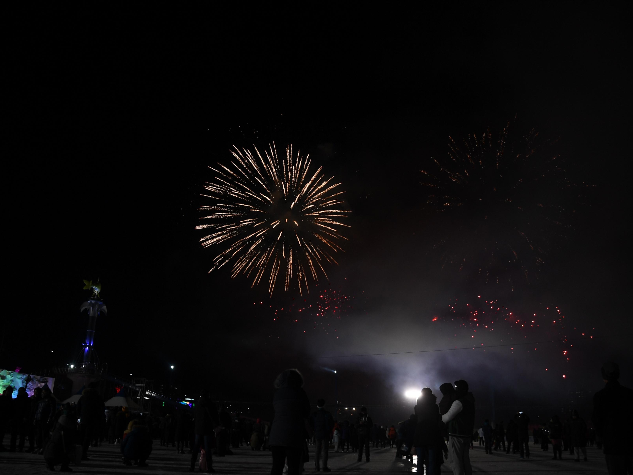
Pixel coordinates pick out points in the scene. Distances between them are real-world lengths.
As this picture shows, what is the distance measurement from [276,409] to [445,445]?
372 cm

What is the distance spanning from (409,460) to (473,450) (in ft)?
40.7

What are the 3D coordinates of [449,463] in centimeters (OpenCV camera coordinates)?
(387, 660, 1458)

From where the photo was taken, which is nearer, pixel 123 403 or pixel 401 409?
pixel 123 403

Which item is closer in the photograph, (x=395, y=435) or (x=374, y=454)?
(x=374, y=454)

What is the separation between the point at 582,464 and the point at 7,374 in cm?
4625

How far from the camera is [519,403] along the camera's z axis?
72.2 metres

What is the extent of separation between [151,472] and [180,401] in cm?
6126

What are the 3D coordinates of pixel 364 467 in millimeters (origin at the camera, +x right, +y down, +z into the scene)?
(1203, 5795, 12641)

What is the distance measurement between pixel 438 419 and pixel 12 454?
33.2 feet

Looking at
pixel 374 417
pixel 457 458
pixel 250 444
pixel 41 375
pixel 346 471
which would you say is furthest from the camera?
pixel 374 417

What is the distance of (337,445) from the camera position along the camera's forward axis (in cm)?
2647

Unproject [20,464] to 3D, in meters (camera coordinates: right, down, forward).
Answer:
(-5.39, 4.15, 9.31)

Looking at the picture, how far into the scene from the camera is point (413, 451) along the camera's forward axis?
2116 centimetres

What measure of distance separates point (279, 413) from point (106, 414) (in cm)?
2443

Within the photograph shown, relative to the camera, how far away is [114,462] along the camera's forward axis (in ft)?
37.2

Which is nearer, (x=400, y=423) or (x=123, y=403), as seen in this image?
(x=400, y=423)

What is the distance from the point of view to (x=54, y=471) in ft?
28.2

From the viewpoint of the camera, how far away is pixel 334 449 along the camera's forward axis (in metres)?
29.7

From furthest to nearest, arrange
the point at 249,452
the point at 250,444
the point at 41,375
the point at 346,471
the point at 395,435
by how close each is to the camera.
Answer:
1. the point at 41,375
2. the point at 395,435
3. the point at 250,444
4. the point at 249,452
5. the point at 346,471

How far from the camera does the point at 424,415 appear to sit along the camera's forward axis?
24.5 ft

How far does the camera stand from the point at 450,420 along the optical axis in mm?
7285

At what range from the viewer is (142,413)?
38.2 meters
